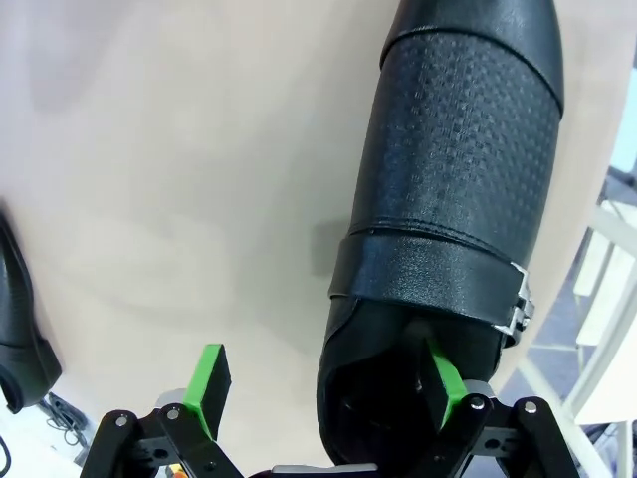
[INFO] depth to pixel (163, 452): 90 millimetres
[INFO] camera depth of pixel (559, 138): 145 millimetres
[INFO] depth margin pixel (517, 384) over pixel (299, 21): 1145 millimetres
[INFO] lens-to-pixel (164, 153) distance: 201 millimetres
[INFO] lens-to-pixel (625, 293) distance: 423 millimetres
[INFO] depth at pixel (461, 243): 103 millimetres
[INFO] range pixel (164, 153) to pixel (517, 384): 1580 millimetres
